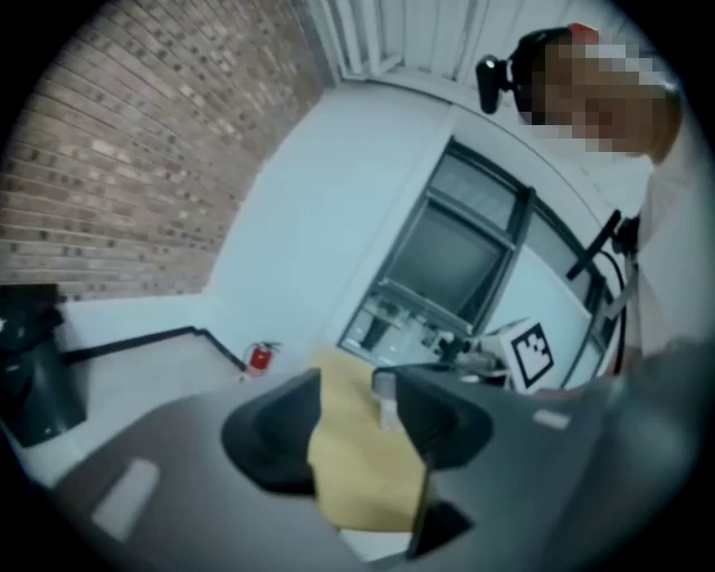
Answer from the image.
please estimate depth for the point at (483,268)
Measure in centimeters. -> 128.5
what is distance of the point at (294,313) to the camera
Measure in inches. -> 40.5
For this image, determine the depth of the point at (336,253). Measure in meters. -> 1.000
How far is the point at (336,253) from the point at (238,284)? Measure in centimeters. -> 77.4
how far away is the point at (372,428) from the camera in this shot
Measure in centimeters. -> 38.1
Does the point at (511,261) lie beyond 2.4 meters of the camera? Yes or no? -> no
